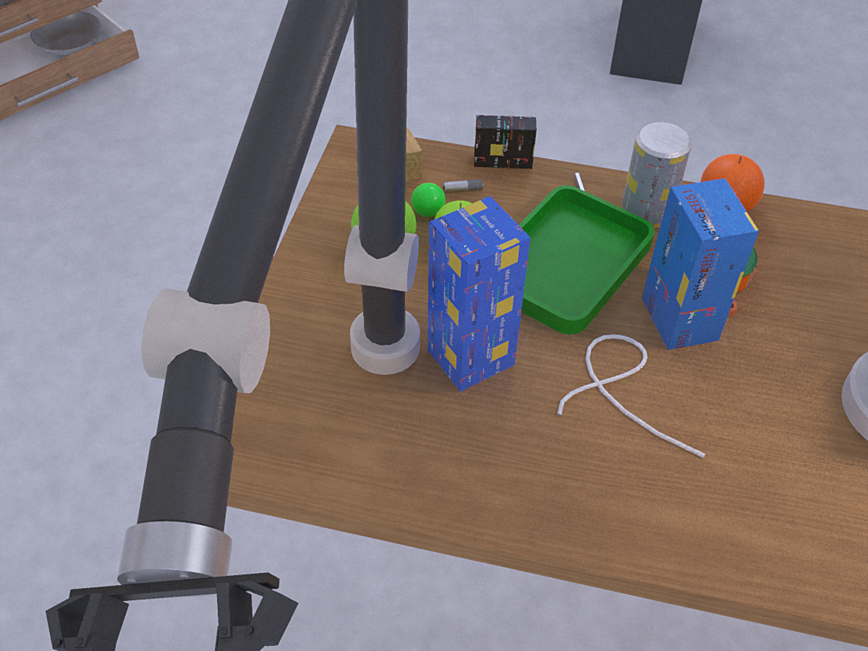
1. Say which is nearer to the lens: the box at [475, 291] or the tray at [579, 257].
The box.
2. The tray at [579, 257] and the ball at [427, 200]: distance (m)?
0.20 m.
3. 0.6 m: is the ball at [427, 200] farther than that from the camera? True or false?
True.
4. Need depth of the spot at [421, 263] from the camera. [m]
1.20 m.
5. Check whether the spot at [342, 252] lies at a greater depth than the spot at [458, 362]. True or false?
True.
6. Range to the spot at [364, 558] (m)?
1.75 m.
